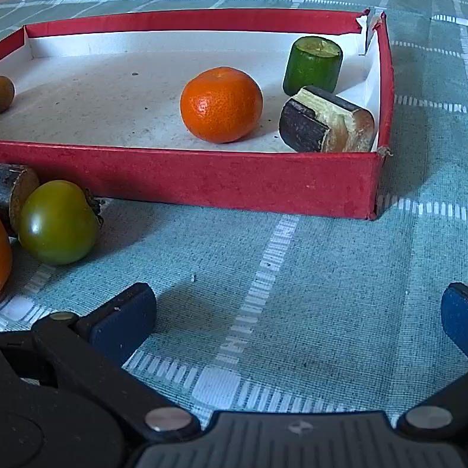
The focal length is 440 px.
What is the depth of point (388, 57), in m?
0.251
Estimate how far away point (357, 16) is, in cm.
31.8
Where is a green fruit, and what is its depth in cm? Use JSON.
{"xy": [58, 230], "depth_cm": 15.4}
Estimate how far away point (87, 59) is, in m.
0.336
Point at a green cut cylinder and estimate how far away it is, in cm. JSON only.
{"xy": [315, 61], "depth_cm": 25.8}
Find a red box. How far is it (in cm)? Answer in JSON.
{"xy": [97, 64], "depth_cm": 32.5}
